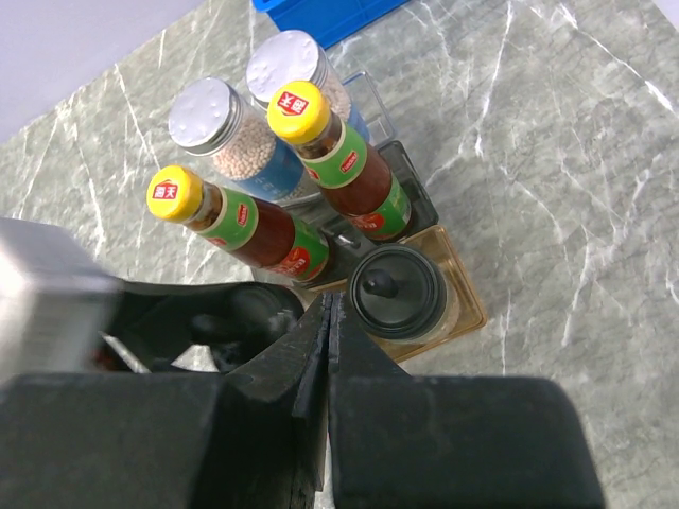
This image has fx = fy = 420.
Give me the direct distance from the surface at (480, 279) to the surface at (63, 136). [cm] roughly 62.3 cm
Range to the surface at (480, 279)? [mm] Estimated at 352 mm.
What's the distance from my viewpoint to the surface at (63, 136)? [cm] Approximately 61.0 cm.
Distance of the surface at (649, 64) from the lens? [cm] 34.3 cm from the camera.
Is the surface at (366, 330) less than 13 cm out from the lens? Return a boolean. False
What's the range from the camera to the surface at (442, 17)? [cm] It's about 42.4 cm away.
